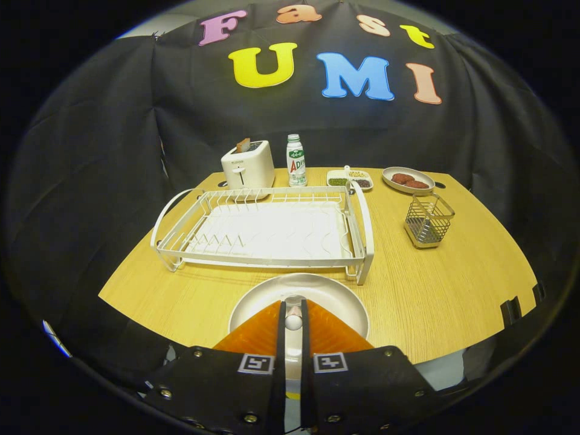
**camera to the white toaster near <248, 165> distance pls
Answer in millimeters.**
518mm.

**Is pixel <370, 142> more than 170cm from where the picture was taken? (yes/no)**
No.

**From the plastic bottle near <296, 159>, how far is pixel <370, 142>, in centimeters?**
49.2cm.

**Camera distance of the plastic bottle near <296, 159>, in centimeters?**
57.0cm.

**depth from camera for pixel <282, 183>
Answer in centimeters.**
67.8cm.

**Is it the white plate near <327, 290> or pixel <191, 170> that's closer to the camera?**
The white plate near <327, 290>.

